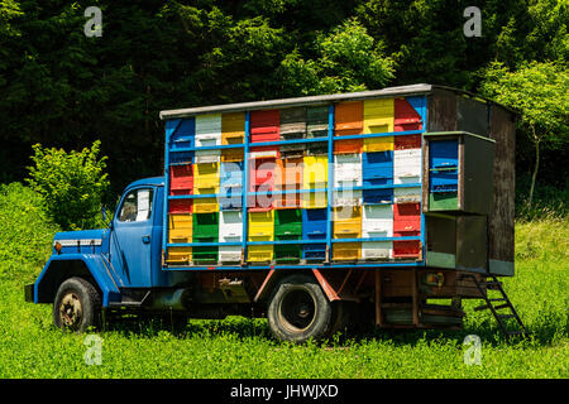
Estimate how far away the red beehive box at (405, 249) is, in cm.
1257.0
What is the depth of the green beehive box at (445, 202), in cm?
1232.8
